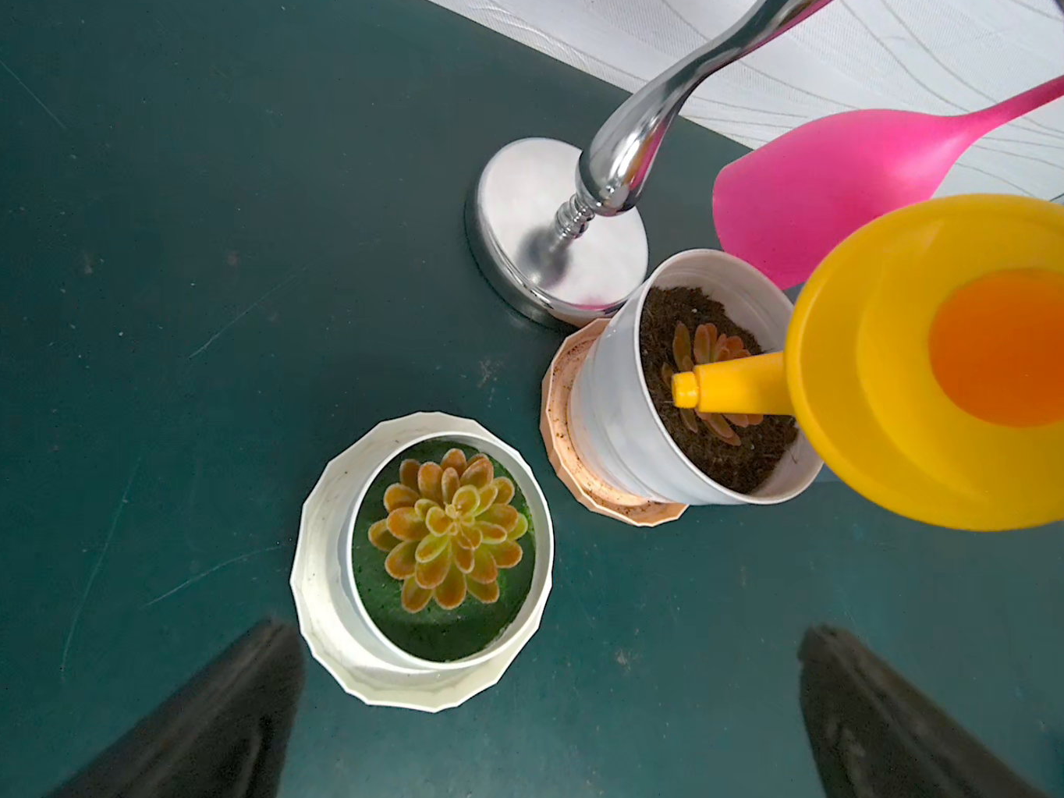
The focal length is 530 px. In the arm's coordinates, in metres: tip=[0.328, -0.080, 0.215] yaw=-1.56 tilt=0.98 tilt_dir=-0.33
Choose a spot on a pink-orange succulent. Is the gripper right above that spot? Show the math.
Pink-orange succulent: at (707, 346)
Spot straight below the gripper: (395, 631)
Error right in the picture ≈ 0.141 m
Error up in the picture ≈ 0.128 m
Picture right, in the arm's axes = (cos(yaw), sin(yaw)) = (cos(-1.56), sin(-1.56)) = (0.011, -1.000)
Picture up, in the arm's axes = (-sin(yaw), cos(yaw)) = (1.000, 0.011)
Move = error right × picture right + error up × picture up = 0.141 × (0.011, -1.000) + 0.128 × (1.000, 0.011) = (0.130, -0.140) m
New position = tip + move = (0.328, -0.080) + (0.130, -0.140) = (0.458, -0.220) m
Length of the move = √(0.130² + (-0.140)²) = 0.191 m
Lined up (within 0.02 m)? 0.191 ≥ 0.02, so no
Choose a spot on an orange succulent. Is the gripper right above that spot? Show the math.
Orange succulent: at (452, 525)
Spot straight below the gripper: (395, 631)
Error right in the picture ≈ 0.014 m
Error up in the picture ≈ 0.037 m
Picture right, in the arm's axes = (cos(yaw), sin(yaw)) = (cos(-1.56), sin(-1.56)) = (0.011, -1.000)
Picture up, in the arm's axes = (-sin(yaw), cos(yaw)) = (1.000, 0.011)
Move = error right × picture right + error up × picture up = 0.014 × (0.011, -1.000) + 0.037 × (1.000, 0.011) = (0.037, -0.014) m
New position = tip + move = (0.328, -0.080) + (0.037, -0.014) = (0.365, -0.094) m
Length of the move = √(0.037² + (-0.014)²) = 0.040 m
Lined up (within 0.02 m)? 0.040 ≥ 0.02, so no
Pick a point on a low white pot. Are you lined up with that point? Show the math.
Low white pot: at (629, 451)
Spot straight below the gripper: (395, 631)
Error right in the picture ≈ 0.106 m
Error up in the picture ≈ 0.077 m
Picture right, in the arm's axes = (cos(yaw), sin(yaw)) = (cos(-1.56), sin(-1.56)) = (0.011, -1.000)
Picture up, in the arm's axes = (-sin(yaw), cos(yaw)) = (1.000, 0.011)
Move = error right × picture right + error up × picture up = 0.106 × (0.011, -1.000) + 0.077 × (1.000, 0.011) = (0.078, -0.105) m
New position = tip + move = (0.328, -0.080) + (0.078, -0.105) = (0.406, -0.185) m
Length of the move = √(0.078² + (-0.105)²) = 0.131 m
Lined up (within 0.02 m)? 0.131 ≥ 0.02, so no
